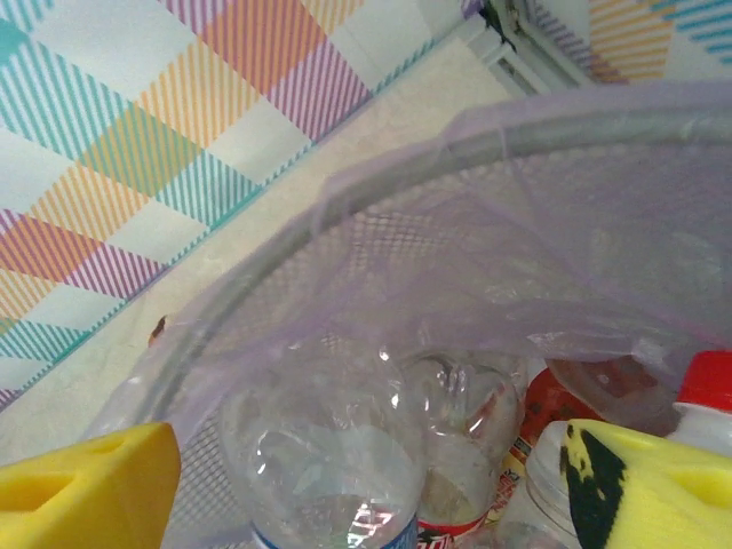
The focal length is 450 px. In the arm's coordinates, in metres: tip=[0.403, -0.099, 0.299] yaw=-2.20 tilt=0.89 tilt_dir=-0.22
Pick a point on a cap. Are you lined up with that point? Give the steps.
Cap: at (707, 380)
Spot straight below the gripper: (475, 438)
Offset right in the image ~ 0.070 m
Offset up in the image ~ 0.014 m
Image right, in the arm's axes = (cos(yaw), sin(yaw)) = (cos(-2.20), sin(-2.20)) = (-0.589, -0.808)
Image up, in the arm's axes = (-sin(yaw), cos(yaw)) = (0.808, -0.589)
Move = offset right * image right + offset up * image up = 0.070 * (-0.589, -0.808) + 0.014 * (0.808, -0.589) = (-0.030, -0.065) m
Goal = tip + move = (0.403, -0.099) + (-0.030, -0.065) = (0.373, -0.164) m
Distance to move = sqrt((-0.030)**2 + (-0.065)**2) = 0.072 m
Lined up (within 0.02 m)? 0.072 >= 0.02, so no
